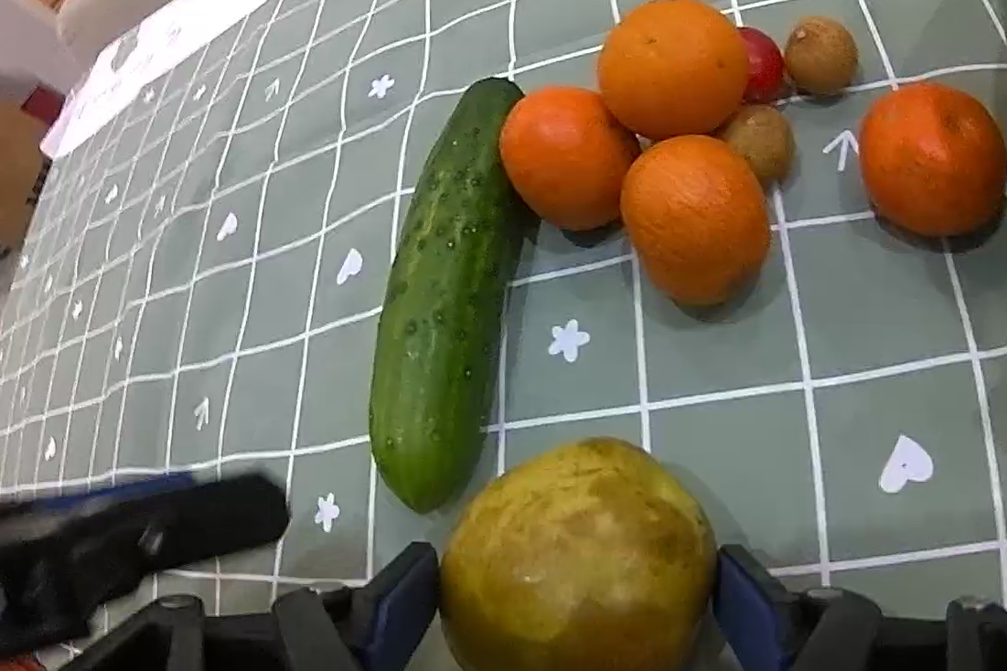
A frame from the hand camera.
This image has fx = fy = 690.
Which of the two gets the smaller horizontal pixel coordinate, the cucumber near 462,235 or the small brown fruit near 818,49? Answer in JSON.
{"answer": "the cucumber"}
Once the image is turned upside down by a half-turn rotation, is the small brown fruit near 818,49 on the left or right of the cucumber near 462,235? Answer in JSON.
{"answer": "left"}
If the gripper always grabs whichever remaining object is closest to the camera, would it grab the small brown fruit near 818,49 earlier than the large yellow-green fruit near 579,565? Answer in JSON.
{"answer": "no"}
